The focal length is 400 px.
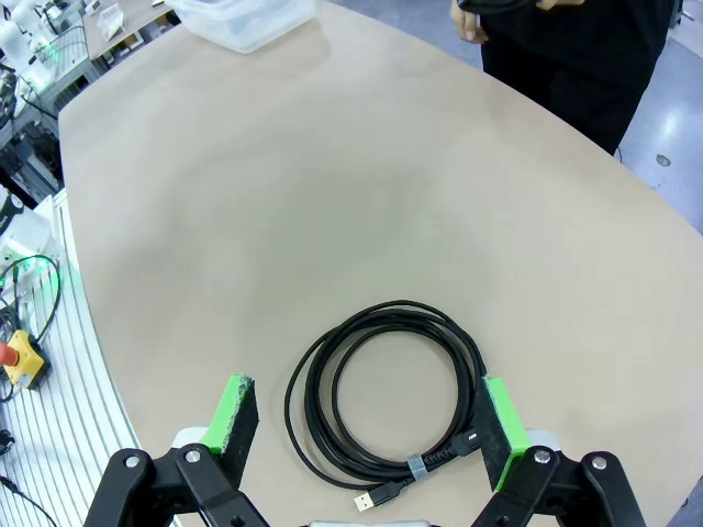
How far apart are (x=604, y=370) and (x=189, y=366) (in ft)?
1.260

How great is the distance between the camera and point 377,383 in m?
0.324

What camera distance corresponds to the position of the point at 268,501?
0.951 feet

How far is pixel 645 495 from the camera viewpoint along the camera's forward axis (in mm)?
230

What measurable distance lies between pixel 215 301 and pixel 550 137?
41.9 cm

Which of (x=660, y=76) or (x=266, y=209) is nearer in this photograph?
(x=266, y=209)

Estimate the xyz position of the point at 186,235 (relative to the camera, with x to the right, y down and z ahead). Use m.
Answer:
(-0.194, -0.043, 0.434)

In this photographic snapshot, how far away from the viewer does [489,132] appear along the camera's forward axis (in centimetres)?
43.0

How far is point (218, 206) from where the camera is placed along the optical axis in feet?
1.458

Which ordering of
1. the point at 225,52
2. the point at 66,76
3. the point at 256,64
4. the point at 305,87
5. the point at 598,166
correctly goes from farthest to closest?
the point at 66,76 > the point at 225,52 > the point at 256,64 > the point at 305,87 > the point at 598,166

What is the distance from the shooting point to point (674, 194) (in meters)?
1.290

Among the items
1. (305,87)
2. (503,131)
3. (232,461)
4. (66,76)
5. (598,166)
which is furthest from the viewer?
(66,76)

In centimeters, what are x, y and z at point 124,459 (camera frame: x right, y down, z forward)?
(-5.8, 4.8, 8.1)

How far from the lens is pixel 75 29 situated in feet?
5.314

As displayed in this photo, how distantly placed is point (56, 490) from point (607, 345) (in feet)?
2.597

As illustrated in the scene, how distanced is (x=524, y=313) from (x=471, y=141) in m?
0.213

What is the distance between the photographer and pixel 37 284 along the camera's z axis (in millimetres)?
654

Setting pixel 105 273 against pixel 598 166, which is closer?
pixel 598 166

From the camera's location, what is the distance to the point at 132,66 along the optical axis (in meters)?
0.699

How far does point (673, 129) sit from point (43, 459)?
261.1cm

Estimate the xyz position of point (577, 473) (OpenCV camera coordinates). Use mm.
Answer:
(59, 53, 83)

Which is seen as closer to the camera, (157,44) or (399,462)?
(399,462)

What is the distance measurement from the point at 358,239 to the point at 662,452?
35.7cm
